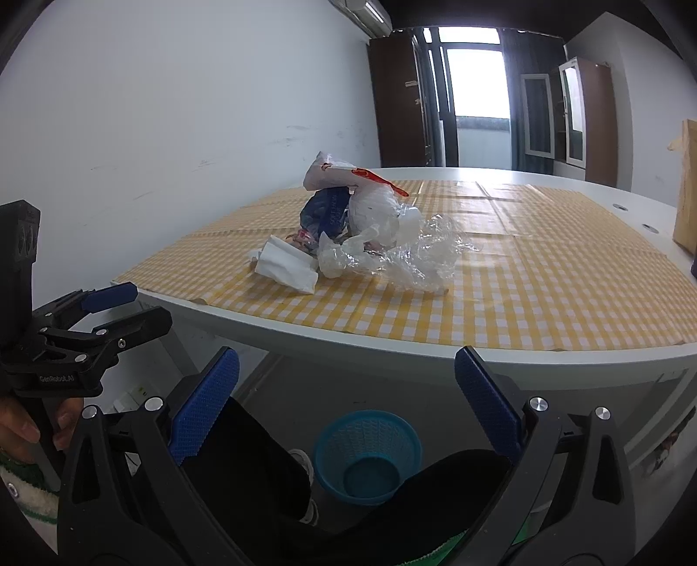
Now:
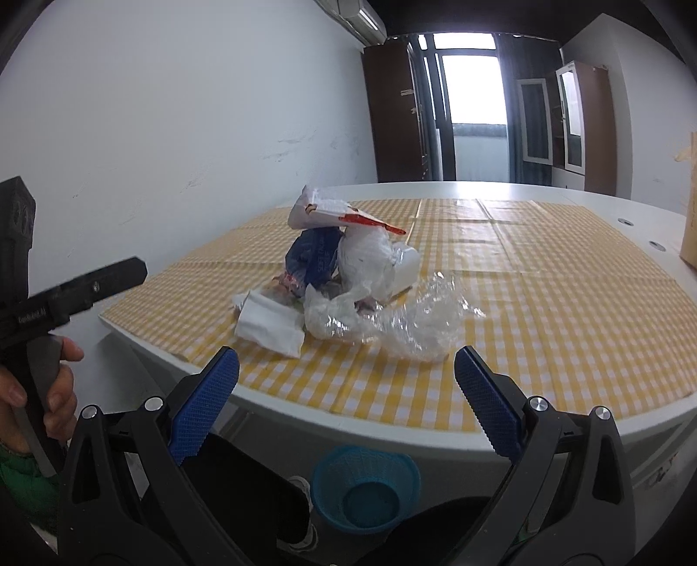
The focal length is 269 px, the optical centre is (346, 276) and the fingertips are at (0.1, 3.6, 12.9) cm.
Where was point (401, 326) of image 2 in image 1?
[406, 257]
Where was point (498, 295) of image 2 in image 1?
[492, 251]
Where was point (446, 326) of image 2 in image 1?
[445, 260]
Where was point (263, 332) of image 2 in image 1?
[282, 270]
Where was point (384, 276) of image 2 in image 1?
[389, 224]
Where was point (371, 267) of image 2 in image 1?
[379, 214]
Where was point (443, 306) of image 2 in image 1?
[442, 244]
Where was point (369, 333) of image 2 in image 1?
[377, 265]
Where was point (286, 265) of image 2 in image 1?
[301, 221]
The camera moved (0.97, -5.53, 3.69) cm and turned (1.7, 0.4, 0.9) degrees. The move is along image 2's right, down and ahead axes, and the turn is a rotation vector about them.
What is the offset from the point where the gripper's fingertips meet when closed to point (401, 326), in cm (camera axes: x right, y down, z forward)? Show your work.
Match in image 1: (406, 257)
Lens distortion: small
With the camera's turn undone = (406, 257) rotated by (-1.7, -0.4, -0.9) degrees = (404, 264)
Shift in y = 264 - 326 = -62 px
Pixels from centre = 264 - 276 = -12 px
Depth = (focal length * move down - pixels from centre * move ahead) / shift = (269 * (-5.53) - (-12) * 3.69) / (-62) = (-1487.57 - (-44.28)) / (-62) = -1443.29 / (-62) = 23.3 cm
Right of the camera ~ 5.0 cm
Down from the camera ~ 4.4 cm
Offset = (right, down, depth) - fingertips = (5.0, 4.4, 23.3) - (0.1, 3.6, 12.9) = (4.9, 0.8, 10.4) cm
Between the fingers? no
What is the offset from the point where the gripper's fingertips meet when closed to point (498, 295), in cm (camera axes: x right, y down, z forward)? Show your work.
Match in image 1: (492, 251)
Lens distortion: too large to triangulate
Depth by eye ~ 31.1 cm
Right of the camera ~ 19.9 cm
Down from the camera ~ 2.5 cm
Offset = (right, down, depth) - fingertips = (19.9, 2.5, 31.1) - (0.1, 3.6, 12.9) = (19.8, -1.1, 18.2) cm
Between the fingers? no
